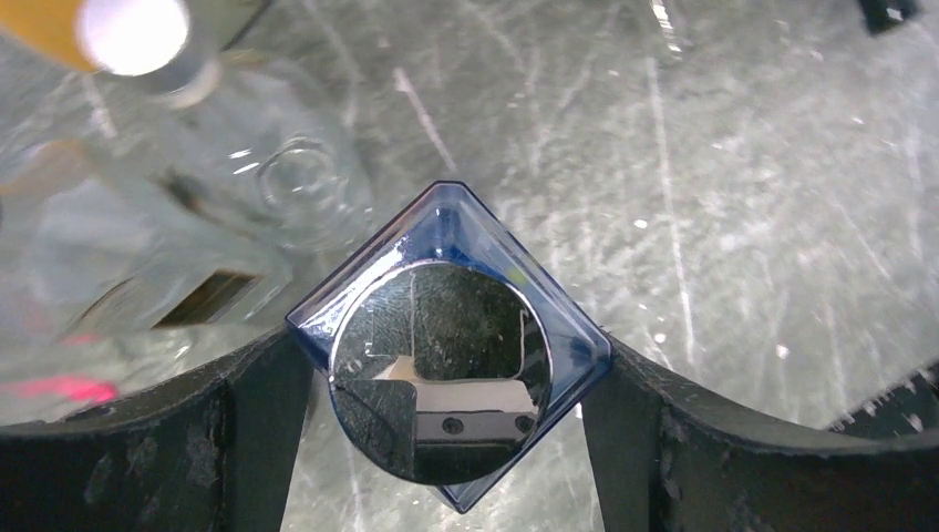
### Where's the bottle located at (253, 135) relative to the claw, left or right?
left

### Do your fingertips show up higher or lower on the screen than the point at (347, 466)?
higher

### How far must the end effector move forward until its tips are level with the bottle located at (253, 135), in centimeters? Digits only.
11.0

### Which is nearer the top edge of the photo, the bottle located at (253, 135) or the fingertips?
the bottle located at (253, 135)

